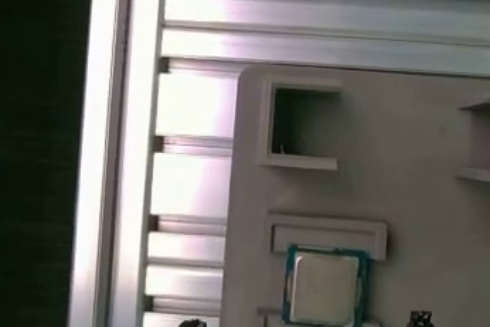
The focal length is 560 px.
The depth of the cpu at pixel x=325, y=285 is 25.7cm.
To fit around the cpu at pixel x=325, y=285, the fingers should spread 3.8cm.
